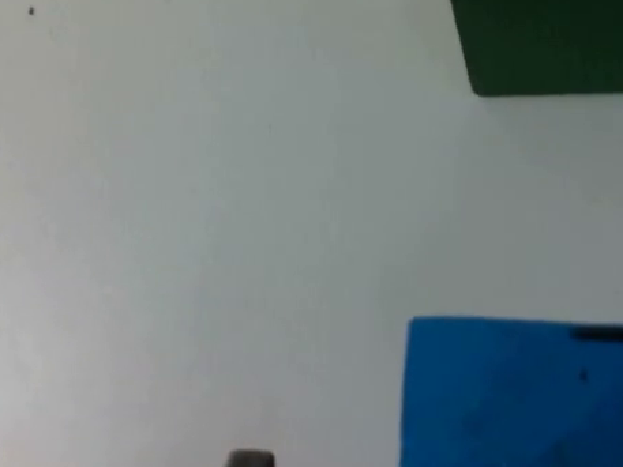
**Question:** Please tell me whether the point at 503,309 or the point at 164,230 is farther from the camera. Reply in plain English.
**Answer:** The point at 164,230, it's more distant.

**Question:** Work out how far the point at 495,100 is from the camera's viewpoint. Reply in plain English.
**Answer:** That's 17.8 centimeters.

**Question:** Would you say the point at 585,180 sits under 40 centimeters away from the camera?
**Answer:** Yep

